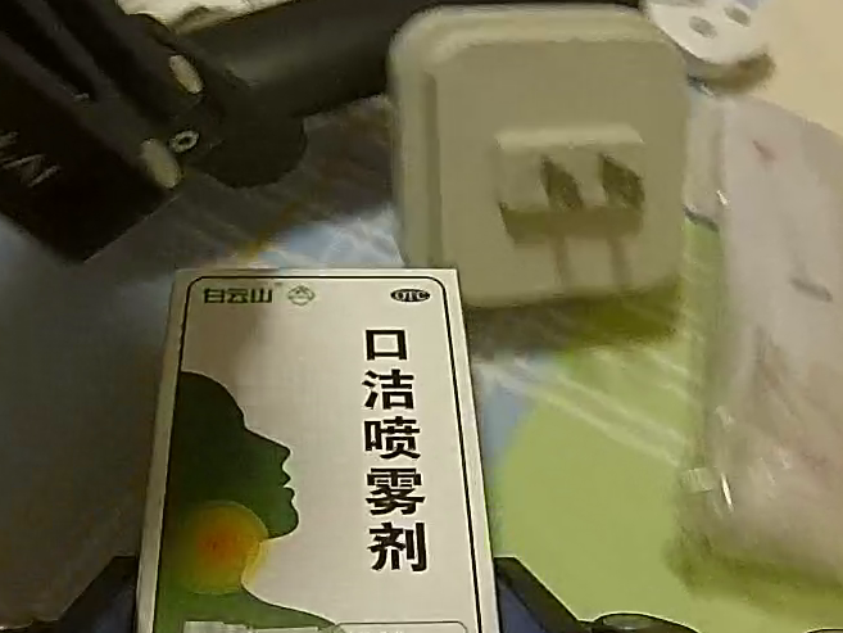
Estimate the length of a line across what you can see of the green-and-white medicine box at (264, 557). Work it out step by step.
Physical size ≈ 4.8 cm
Edge pixels: (141, 558), (488, 556)
Size in pixels = √((488 - 141)² + (558 - 556)²) = 347 px
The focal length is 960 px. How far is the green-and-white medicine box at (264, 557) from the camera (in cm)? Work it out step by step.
Depth = focal length × physical size / size in pixels = 960 × 4.8 / 347 = 13.3 cm
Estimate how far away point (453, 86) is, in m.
0.19
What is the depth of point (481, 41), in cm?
18.7
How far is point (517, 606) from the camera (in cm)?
11.9
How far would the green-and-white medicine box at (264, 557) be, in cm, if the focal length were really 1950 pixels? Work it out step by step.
Depth = focal length × physical size / size in pixels = 1950 × 4.8 / 347 = 27.0 cm
